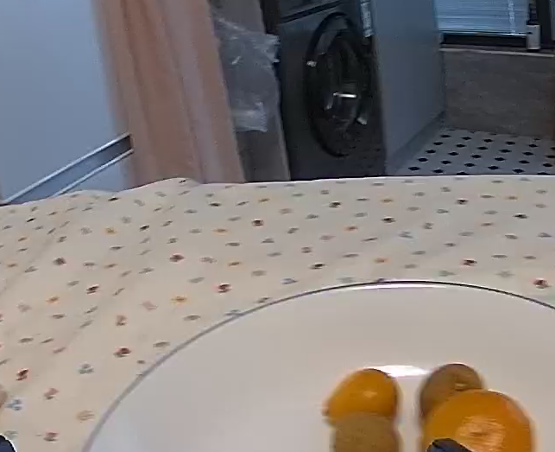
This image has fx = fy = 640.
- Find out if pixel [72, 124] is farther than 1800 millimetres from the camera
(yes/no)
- no
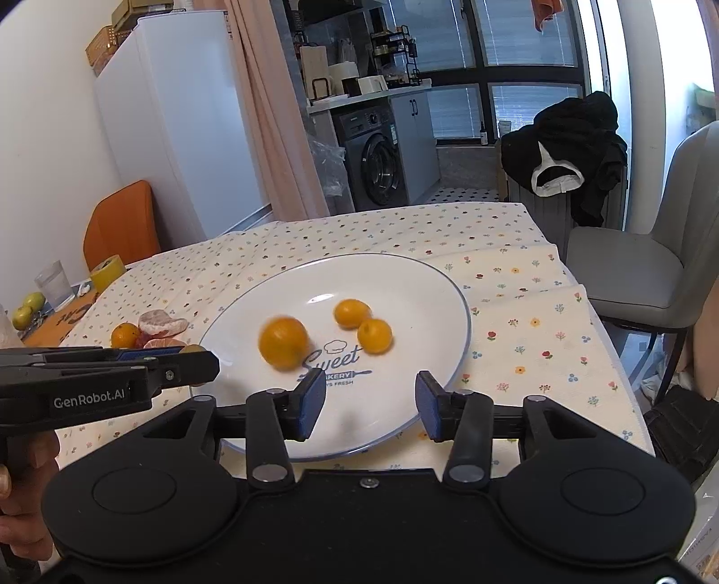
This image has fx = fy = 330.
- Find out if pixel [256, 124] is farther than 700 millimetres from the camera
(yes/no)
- yes
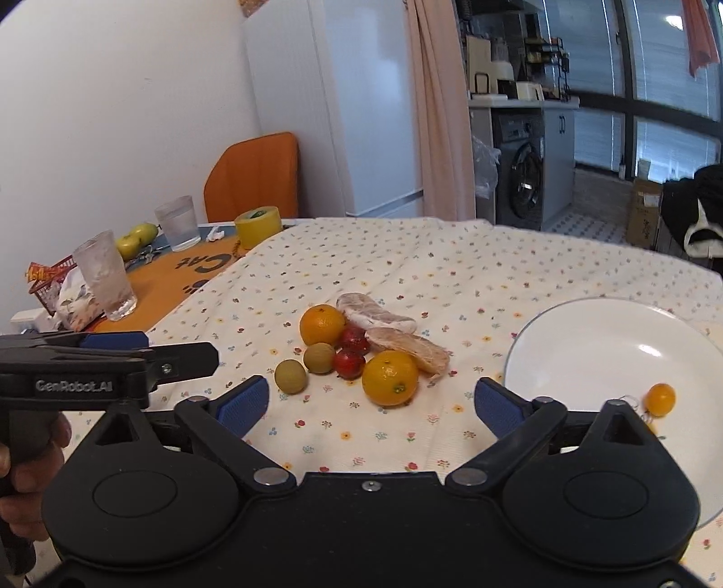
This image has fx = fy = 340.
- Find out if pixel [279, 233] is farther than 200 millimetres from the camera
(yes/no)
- yes
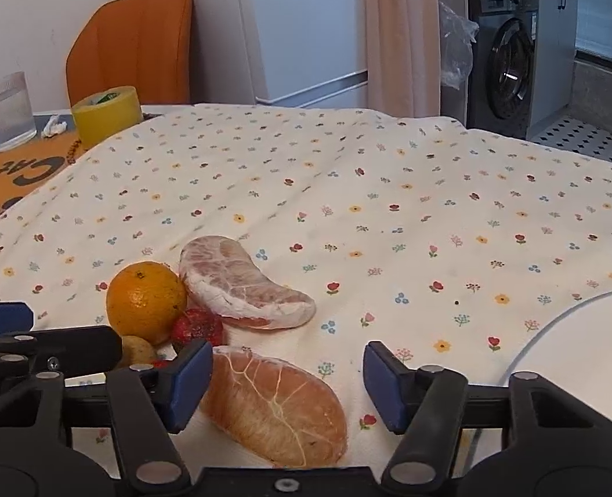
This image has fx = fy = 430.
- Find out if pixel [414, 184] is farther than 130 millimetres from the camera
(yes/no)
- yes
